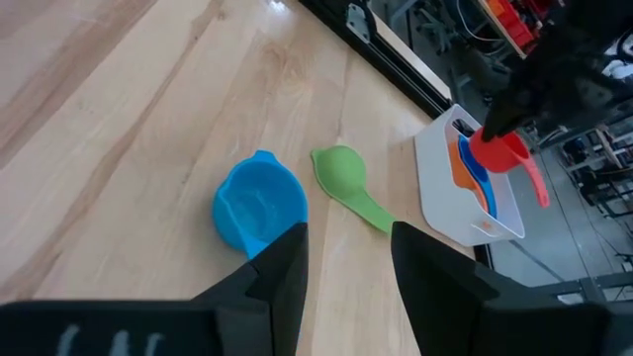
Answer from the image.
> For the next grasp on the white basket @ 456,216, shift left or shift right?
The answer is right.
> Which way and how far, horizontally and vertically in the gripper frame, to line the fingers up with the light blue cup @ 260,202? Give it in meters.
Shift 0.059 meters to the left and 0.058 meters down.
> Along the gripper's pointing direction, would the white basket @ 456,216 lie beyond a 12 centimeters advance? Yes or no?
yes
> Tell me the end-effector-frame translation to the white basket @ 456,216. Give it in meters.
The hand-frame displacement from the fingertips to the white basket @ 456,216 is 0.169 meters to the right, 0.134 meters down and 0.277 meters forward.
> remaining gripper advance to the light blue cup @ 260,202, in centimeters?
The light blue cup @ 260,202: 15.3 centimeters.
